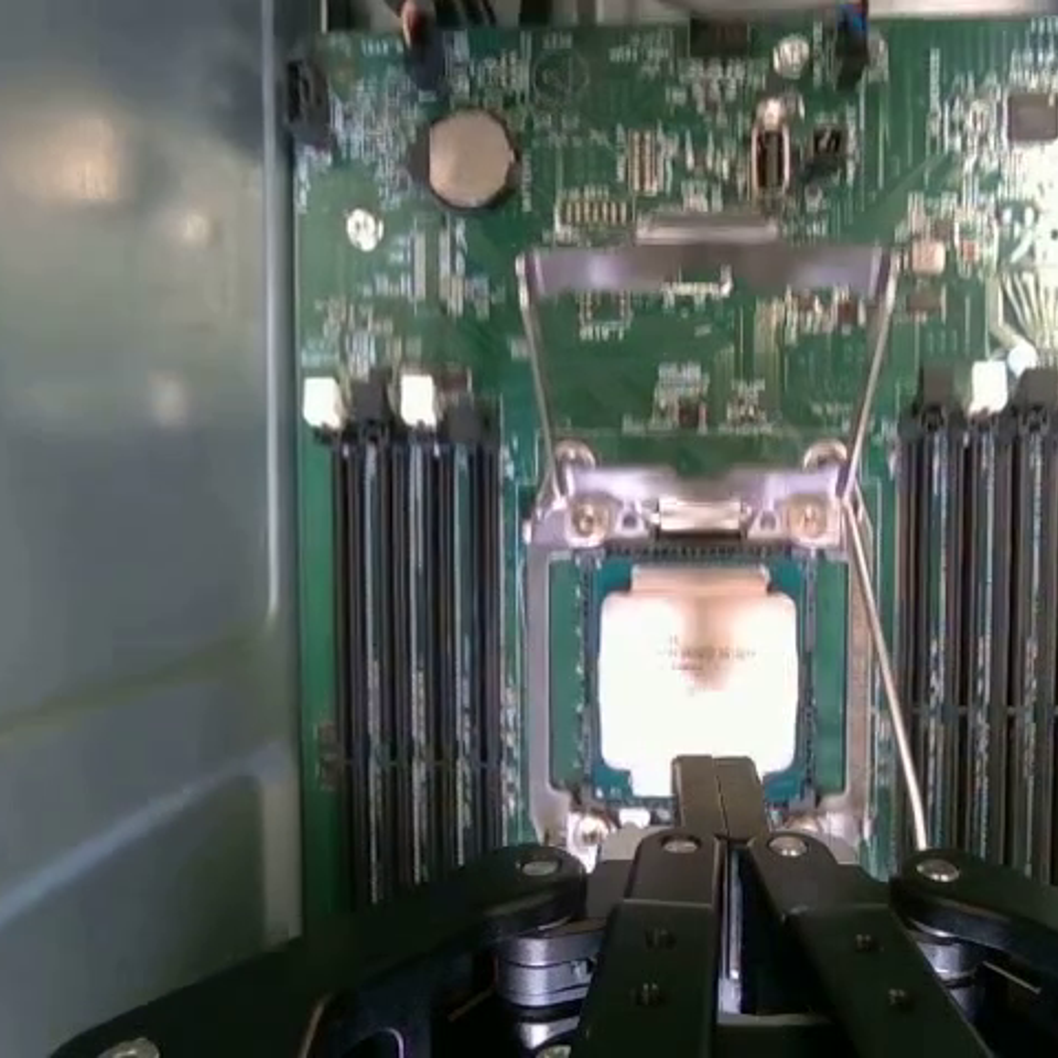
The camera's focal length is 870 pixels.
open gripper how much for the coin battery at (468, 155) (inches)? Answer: 0.8
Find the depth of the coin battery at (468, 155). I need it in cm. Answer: 18.6
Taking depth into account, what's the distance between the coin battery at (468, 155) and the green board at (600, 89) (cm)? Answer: 3.2
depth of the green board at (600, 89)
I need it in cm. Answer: 18.8
